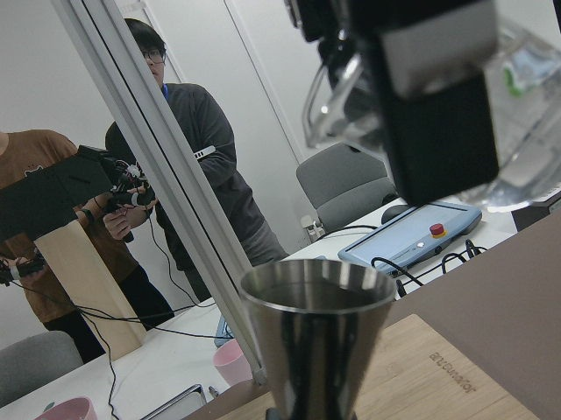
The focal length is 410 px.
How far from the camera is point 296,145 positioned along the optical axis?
249.4 centimetres

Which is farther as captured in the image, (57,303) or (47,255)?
(57,303)

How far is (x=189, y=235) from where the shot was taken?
50.1 cm

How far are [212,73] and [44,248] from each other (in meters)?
1.561

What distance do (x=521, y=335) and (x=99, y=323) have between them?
40.40 inches

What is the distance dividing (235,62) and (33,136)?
121.3cm

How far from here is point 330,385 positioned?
224 mm

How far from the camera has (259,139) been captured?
244.2 cm

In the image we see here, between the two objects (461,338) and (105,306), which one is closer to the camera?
(461,338)

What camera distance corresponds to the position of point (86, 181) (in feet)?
3.449

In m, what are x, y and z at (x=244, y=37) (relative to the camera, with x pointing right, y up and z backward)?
(-0.205, 1.001, -2.326)

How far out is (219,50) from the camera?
2.311m

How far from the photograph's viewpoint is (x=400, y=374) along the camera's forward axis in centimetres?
43.6

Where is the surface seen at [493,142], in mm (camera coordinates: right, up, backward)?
(52, 17, -101)

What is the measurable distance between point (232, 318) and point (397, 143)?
18.18 inches

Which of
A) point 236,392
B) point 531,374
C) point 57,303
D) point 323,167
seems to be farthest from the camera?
point 323,167

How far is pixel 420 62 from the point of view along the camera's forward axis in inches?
3.49

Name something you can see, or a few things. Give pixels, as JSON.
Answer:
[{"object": "clear glass", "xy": [526, 131]}]
